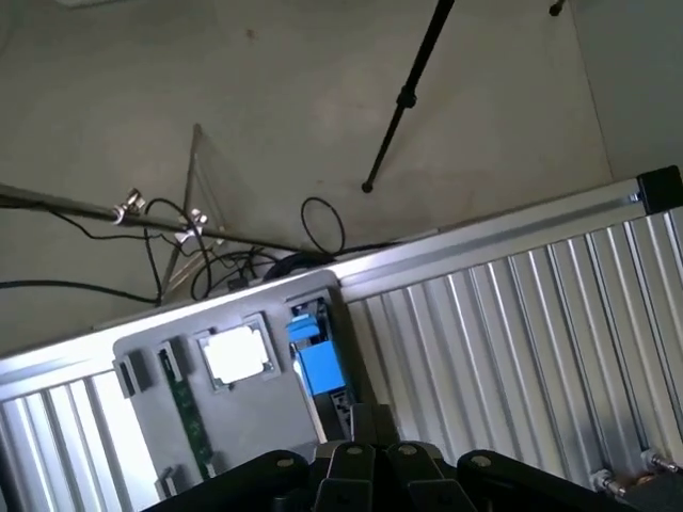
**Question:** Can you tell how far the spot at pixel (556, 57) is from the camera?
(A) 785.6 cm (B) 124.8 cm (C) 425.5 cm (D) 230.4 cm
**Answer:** B

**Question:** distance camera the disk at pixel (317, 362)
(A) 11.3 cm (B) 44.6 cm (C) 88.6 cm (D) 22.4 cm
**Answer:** D

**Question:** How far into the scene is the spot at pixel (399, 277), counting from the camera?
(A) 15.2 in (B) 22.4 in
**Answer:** A

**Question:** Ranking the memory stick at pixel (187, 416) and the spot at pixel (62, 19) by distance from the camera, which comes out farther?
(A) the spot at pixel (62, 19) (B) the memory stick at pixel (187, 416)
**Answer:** A

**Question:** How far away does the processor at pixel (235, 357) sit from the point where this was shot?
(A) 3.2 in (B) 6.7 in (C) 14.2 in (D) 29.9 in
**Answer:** C

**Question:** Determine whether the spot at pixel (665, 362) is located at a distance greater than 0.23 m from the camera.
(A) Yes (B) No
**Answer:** A

